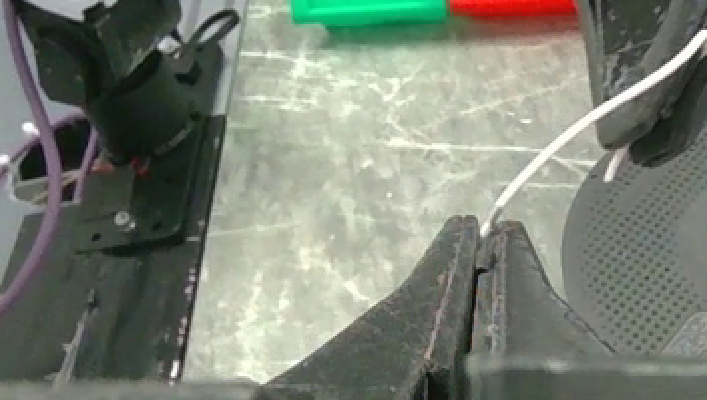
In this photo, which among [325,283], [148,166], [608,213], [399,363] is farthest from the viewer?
[148,166]

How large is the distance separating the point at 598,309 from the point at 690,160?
0.100 meters

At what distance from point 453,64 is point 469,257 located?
0.517 m

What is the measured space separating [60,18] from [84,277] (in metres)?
0.158

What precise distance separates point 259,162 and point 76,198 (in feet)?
0.397

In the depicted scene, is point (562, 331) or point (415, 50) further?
point (415, 50)

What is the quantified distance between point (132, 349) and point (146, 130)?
0.151 m

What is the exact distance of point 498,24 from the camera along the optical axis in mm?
640

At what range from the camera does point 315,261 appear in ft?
1.751

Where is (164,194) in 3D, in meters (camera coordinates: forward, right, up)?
(0.596, -0.119, 0.005)

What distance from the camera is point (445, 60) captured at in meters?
0.627

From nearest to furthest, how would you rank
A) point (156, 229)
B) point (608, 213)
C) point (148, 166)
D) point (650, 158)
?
point (650, 158) < point (608, 213) < point (156, 229) < point (148, 166)

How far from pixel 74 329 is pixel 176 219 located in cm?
8.5

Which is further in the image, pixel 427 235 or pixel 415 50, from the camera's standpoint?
pixel 415 50

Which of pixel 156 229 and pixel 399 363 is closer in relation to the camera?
pixel 399 363

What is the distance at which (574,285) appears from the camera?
38.9 centimetres

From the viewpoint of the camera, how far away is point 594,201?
417mm

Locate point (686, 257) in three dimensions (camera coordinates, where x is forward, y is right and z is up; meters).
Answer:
(0.382, 0.153, -0.028)

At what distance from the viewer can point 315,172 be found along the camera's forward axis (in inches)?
23.05

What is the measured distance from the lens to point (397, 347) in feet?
0.295

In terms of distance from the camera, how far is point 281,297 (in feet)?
1.719

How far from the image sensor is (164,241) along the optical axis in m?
0.573

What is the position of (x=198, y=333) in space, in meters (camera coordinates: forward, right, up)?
(0.523, -0.085, -0.075)
